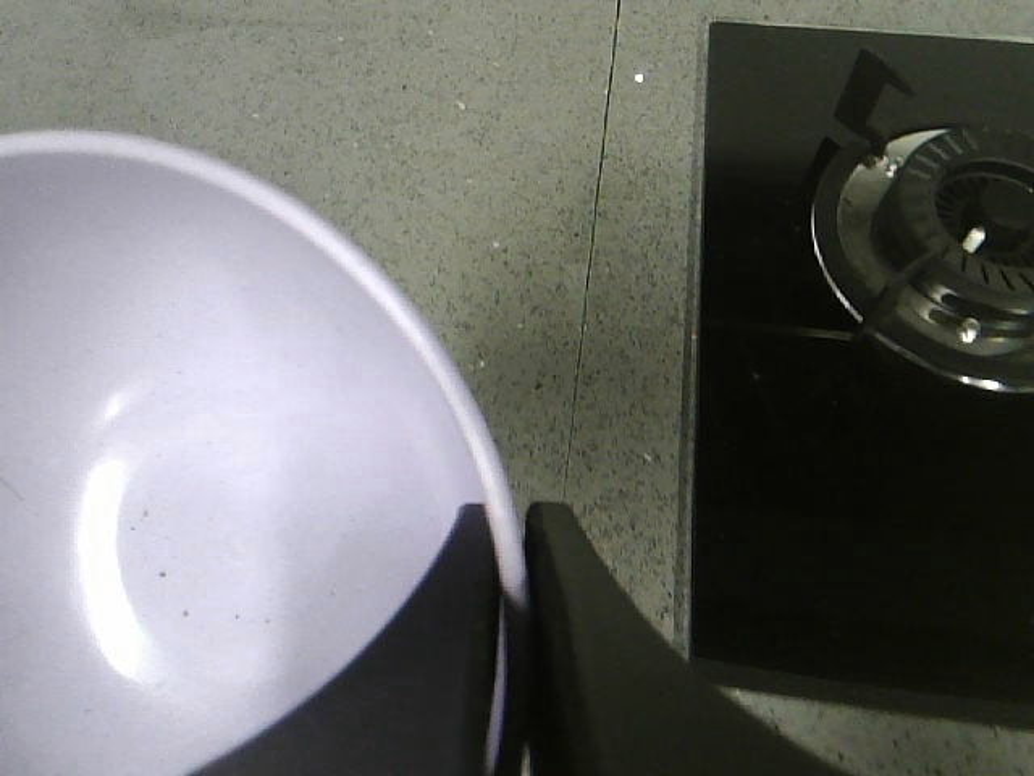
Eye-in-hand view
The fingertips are 240 mm off the work surface.
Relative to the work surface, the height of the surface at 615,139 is 0 mm.
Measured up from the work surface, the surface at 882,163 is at 16 mm.
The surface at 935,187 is 35 mm above the work surface.
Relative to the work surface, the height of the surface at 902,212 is 35 mm.
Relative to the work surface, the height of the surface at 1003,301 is 31 mm.
